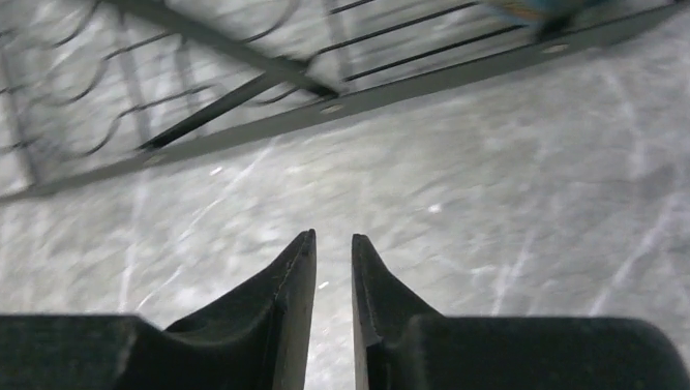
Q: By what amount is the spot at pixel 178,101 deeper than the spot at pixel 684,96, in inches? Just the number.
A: 2.6
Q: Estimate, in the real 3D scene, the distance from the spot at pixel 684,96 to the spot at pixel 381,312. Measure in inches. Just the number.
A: 8.7
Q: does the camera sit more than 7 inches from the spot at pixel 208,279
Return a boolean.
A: true
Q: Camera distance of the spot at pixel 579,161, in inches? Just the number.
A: 9.0
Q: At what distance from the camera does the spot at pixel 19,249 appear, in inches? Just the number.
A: 12.7
